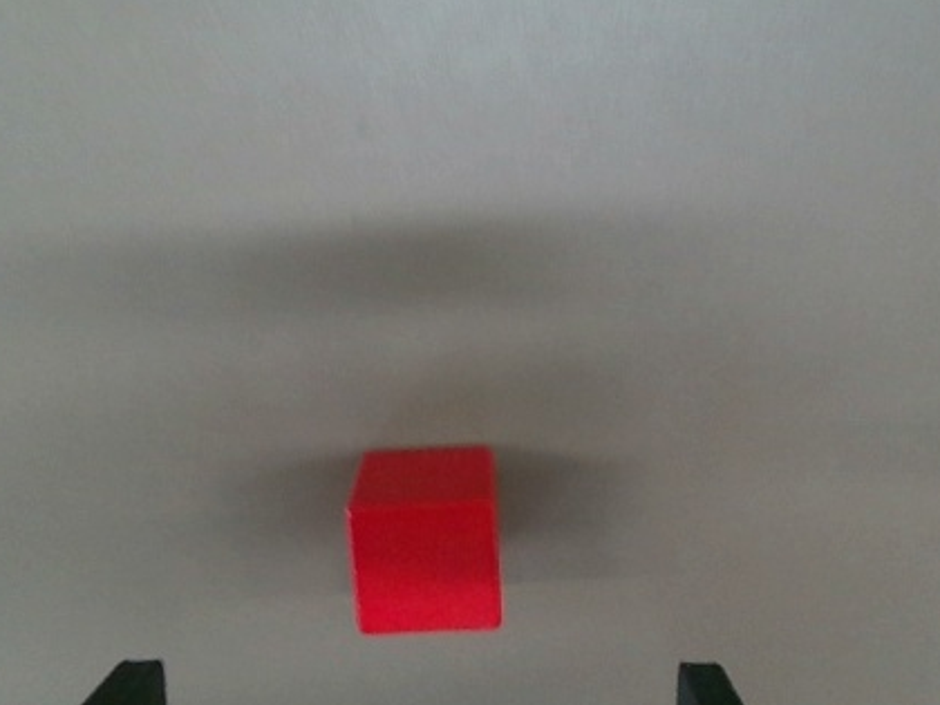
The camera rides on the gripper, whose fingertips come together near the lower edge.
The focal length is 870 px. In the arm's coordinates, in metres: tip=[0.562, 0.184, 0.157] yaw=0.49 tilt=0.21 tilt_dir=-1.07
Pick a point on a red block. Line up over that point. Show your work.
Red block: pixel (424, 502)
Where the gripper would land: (449, 392)
Offset right in the image ≈ -0.008 m
Offset up in the image ≈ -0.021 m
Image right, in the arm's axes = (cos(yaw), sin(yaw)) = (cos(0.49), sin(0.49)) = (0.882, 0.471)
Image up, in the arm's axes = (-sin(yaw), cos(yaw)) = (-0.471, 0.882)
Move = offset right * image right + offset up * image up = -0.008 * (0.882, 0.471) + (-0.021) * (-0.471, 0.882) = (0.003, -0.022) m
Target = tip + move = (0.562, 0.184) + (0.003, -0.022) = (0.565, 0.162) m
Distance to move = sqrt(0.003^2 + (-0.022)^2) = 0.022 m
Lined up to begin with (within 0.02 m)? 0.022 >= 0.02, so no
